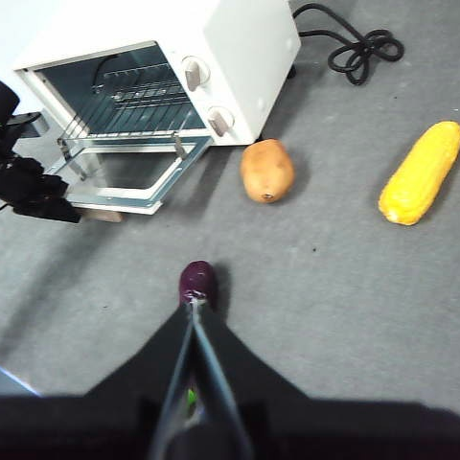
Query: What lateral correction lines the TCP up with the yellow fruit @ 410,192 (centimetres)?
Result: From here, 20.7 cm to the right.
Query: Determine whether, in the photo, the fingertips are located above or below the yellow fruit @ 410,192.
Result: The fingertips appear below the yellow fruit @ 410,192 in the photo.
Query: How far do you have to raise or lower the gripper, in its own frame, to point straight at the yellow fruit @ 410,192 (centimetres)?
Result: Move the gripper 4.7 cm down.
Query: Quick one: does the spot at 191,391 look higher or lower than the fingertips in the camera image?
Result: In the camera image, the spot at 191,391 appears lower than the fingertips.
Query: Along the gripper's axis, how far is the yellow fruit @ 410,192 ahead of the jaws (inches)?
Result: Approx. 11.4 in.
